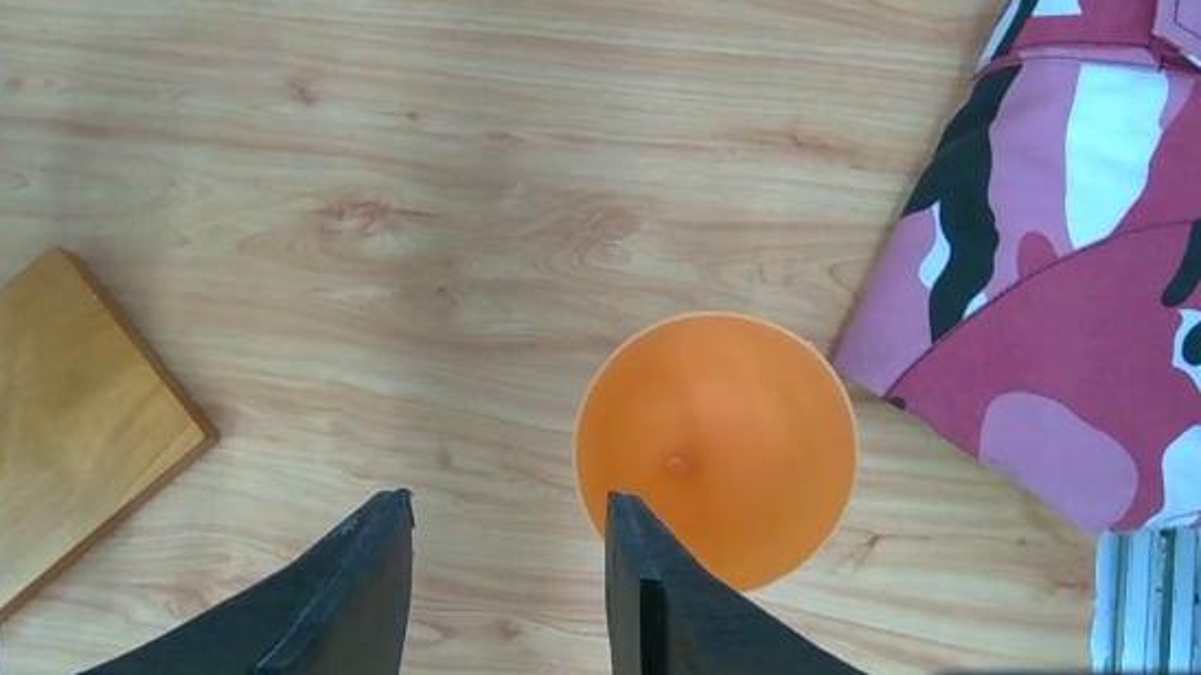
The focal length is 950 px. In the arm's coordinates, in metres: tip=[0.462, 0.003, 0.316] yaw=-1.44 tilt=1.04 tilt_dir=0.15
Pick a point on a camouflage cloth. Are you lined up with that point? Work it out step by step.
Camouflage cloth: pixel (1083, 321)
Where the gripper would land, going straight down: (555, 545)
Offset right in the image ≈ 0.215 m
Offset up in the image ≈ 0.089 m
Image right, in the arm's axes = (cos(yaw), sin(yaw)) = (cos(-1.44), sin(-1.44)) = (0.130, -0.991)
Image up, in the arm's axes = (-sin(yaw), cos(yaw)) = (0.991, 0.130)
Move = offset right × image right + offset up × image up = 0.215 × (0.130, -0.991) + 0.089 × (0.991, 0.130) = (0.116, -0.201) m
Target = tip + move = (0.462, 0.003) + (0.116, -0.201) = (0.578, -0.198) m
Distance to move = √(0.116² + (-0.201)²) = 0.232 m
Lined up (within 0.02 m)? 0.232 ≥ 0.02, so no
